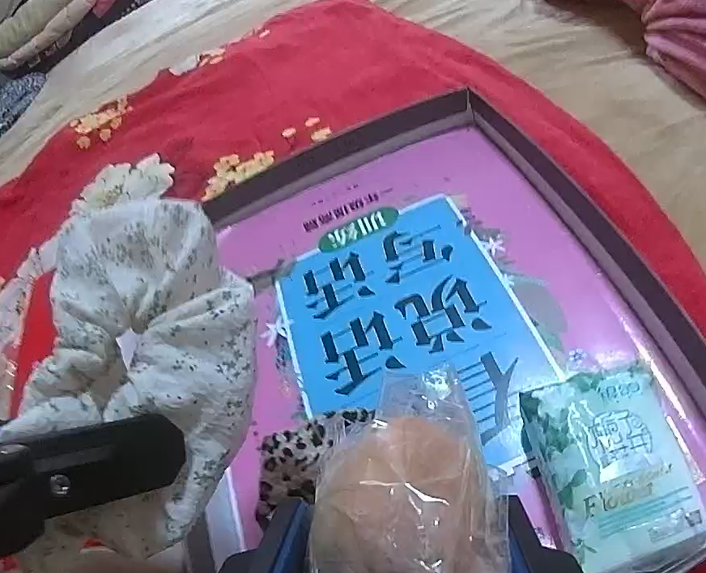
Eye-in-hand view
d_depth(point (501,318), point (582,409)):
7.0 centimeters
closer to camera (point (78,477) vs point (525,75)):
point (78,477)
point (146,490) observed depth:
10.4 centimeters
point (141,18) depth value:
128.6 centimeters
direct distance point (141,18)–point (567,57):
139.3 centimeters
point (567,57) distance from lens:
38.4 centimeters
